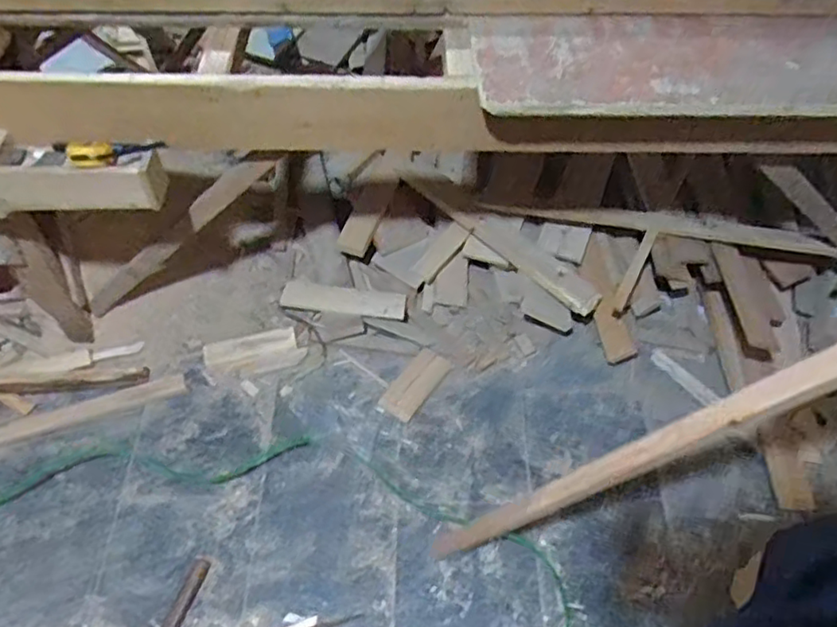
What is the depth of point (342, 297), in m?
1.587
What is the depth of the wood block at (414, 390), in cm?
154.3
